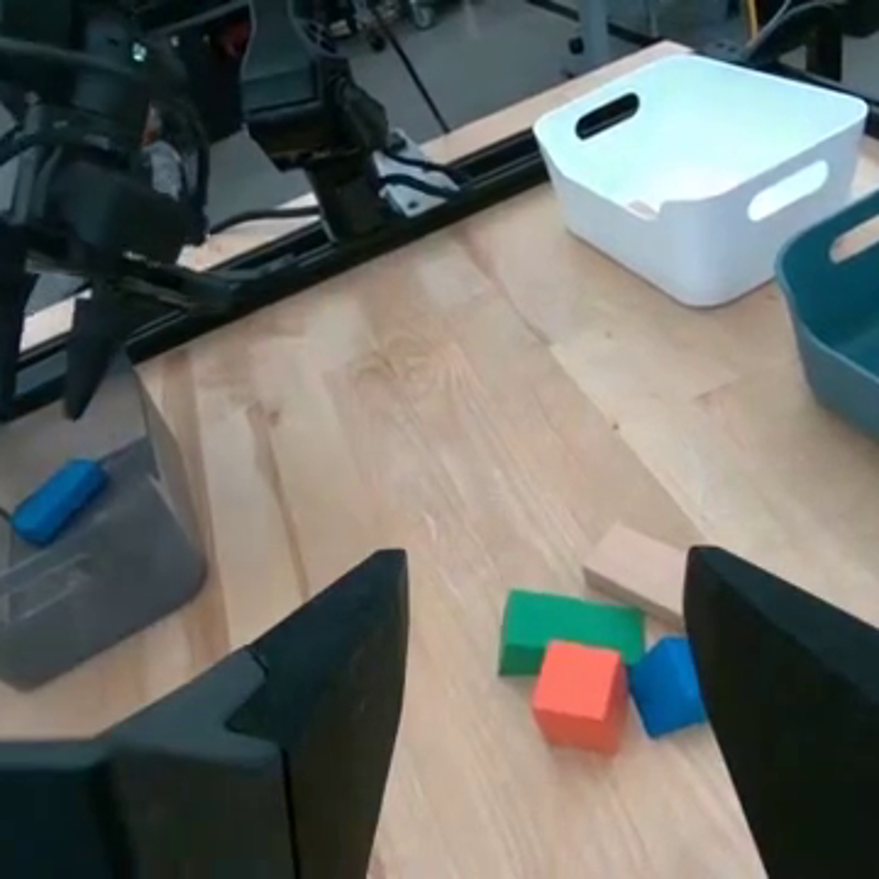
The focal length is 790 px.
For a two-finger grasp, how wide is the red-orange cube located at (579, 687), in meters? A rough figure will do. 0.03 m
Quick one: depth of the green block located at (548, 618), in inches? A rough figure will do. 13 in
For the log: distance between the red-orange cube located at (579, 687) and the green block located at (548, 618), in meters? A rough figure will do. 0.04 m
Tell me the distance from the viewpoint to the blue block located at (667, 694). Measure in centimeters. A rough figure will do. 31 cm
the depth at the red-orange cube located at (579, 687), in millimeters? 303 mm
